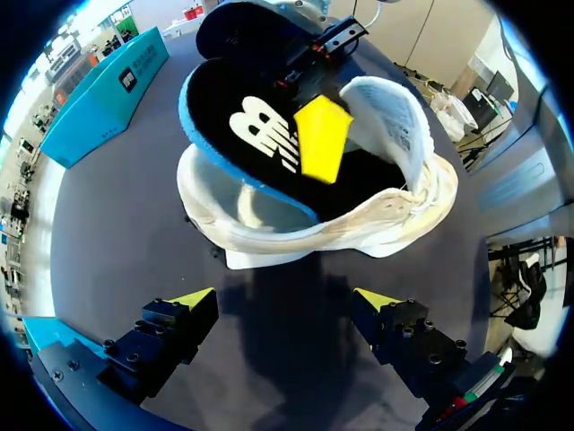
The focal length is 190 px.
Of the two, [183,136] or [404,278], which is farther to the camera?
[183,136]

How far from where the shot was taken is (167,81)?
0.951 ft

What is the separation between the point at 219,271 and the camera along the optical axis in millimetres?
185

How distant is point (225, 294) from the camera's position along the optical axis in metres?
0.178

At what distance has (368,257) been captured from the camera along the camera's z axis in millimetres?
189

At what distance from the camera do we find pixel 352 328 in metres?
0.168

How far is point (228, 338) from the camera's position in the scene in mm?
165

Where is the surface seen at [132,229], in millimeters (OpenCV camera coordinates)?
(-208, 13, 196)

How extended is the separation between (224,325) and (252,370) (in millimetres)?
61

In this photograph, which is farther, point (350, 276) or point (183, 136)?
point (183, 136)

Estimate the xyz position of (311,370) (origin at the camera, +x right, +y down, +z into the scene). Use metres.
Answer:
(0.028, 0.162, 0.155)

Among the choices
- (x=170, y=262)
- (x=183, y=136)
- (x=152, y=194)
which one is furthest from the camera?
(x=183, y=136)

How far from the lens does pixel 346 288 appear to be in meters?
0.180

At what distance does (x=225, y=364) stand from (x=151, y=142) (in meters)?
0.334

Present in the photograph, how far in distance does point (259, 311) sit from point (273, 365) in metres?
0.065

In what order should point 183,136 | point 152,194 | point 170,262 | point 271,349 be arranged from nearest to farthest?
1. point 271,349
2. point 170,262
3. point 152,194
4. point 183,136

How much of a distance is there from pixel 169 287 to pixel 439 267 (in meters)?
0.334

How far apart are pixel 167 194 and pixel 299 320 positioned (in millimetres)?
216

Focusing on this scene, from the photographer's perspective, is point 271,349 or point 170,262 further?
point 170,262

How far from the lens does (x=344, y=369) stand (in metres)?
0.154

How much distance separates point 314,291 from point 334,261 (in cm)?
3.7

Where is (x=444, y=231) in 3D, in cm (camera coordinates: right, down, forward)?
(22.2, 1.6, 19.6)

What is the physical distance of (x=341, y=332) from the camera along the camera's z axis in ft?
0.549
